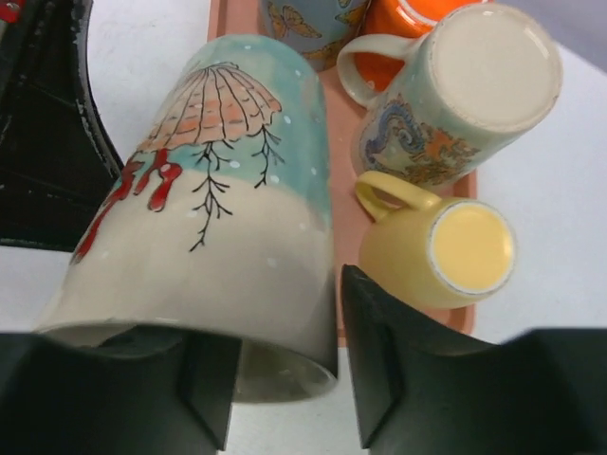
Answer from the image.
At which pixel can you see a yellow mug, and how far away, in cm?
Answer: (446, 252), 20.8 cm
Relative to the surface at (432, 324), how far back does the blue butterfly mug at pixel (303, 19) sit? In cm, please.
Answer: 17.0 cm
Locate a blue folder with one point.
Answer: I can't see the blue folder here.
The surface at (77, 183) or the surface at (125, 189): which one is farther away from the camera?
Answer: the surface at (77, 183)
